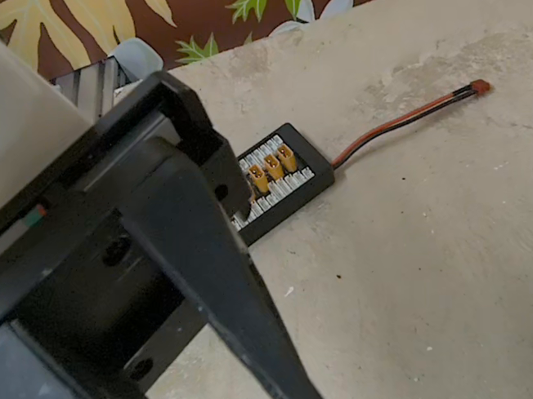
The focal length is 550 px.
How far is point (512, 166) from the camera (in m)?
0.417
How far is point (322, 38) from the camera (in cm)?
56.4
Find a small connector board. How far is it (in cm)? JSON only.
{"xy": [285, 167], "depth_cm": 44.7}
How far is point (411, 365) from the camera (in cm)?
34.7
